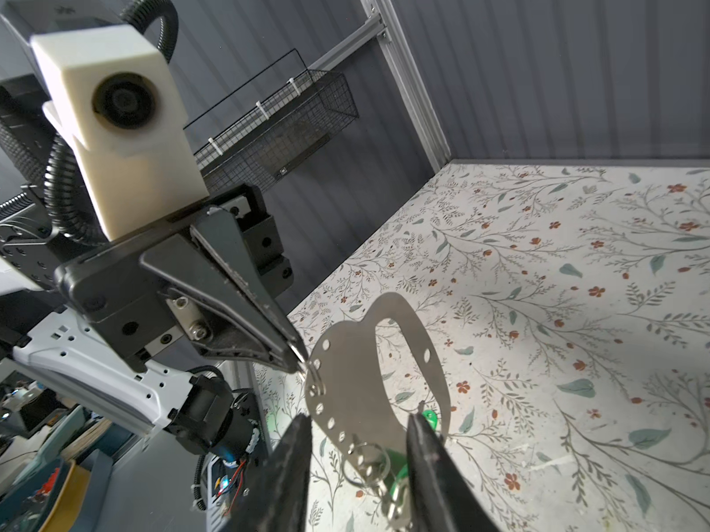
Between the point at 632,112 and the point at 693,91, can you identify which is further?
the point at 632,112

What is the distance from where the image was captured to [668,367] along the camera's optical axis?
28.5 centimetres

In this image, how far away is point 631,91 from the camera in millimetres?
447

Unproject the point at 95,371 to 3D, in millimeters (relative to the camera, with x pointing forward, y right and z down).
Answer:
(394, -336, 127)

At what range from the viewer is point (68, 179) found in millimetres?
164

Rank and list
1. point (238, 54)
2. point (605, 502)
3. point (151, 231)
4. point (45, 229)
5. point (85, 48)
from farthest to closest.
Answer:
point (238, 54) → point (605, 502) → point (45, 229) → point (151, 231) → point (85, 48)

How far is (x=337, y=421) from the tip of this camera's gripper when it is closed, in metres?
0.028

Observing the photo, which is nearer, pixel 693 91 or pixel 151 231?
pixel 151 231

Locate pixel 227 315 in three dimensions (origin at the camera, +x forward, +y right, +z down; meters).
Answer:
(0.126, -0.053, 0.019)

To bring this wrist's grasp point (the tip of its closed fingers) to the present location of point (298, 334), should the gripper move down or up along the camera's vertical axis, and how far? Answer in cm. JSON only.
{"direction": "up", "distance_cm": 2.3}

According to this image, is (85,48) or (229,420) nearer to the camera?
(85,48)

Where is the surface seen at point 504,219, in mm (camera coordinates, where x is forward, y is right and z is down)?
(550, 279, -81)

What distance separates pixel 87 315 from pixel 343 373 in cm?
11.2

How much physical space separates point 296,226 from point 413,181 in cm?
37.4

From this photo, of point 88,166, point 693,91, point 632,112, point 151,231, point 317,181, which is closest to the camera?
point 88,166

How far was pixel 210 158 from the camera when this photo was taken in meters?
0.624

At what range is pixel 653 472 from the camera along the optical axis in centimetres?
24.6

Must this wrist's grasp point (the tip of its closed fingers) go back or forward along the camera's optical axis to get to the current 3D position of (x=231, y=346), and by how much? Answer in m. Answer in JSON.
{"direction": "forward", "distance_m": 0.052}

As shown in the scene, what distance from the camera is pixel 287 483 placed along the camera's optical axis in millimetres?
67

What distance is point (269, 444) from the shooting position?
19.58 inches

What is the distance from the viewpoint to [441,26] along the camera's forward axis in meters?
0.627

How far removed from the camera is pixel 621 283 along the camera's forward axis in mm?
360

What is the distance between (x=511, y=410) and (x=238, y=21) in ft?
2.577

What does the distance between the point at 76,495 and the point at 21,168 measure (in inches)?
28.71

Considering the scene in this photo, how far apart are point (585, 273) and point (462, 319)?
0.170 metres

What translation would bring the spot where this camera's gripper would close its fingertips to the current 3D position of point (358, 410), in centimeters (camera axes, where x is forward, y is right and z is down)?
(3.1, 0.1, 0.8)

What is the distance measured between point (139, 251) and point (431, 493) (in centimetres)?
14.4
